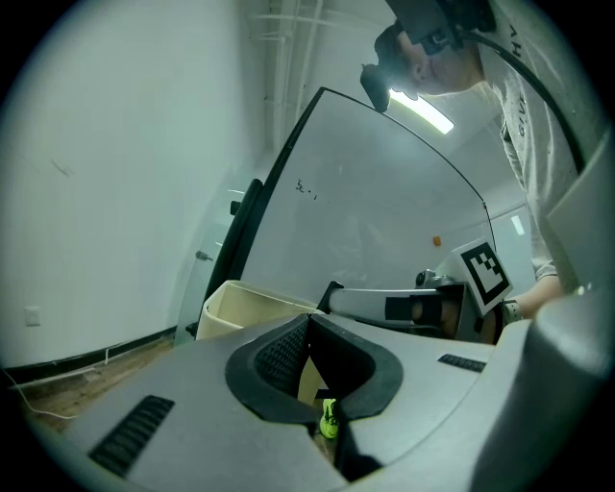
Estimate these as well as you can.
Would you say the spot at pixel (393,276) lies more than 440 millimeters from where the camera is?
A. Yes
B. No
B.
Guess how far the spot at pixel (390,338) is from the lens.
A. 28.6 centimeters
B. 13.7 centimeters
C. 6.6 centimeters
C.
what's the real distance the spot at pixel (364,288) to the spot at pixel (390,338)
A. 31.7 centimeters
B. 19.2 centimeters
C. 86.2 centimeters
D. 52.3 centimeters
B.
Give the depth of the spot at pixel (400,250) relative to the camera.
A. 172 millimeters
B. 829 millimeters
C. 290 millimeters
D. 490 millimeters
C.
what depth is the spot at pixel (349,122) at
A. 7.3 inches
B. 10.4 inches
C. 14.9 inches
C.
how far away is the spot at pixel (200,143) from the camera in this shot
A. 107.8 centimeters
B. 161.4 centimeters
A.
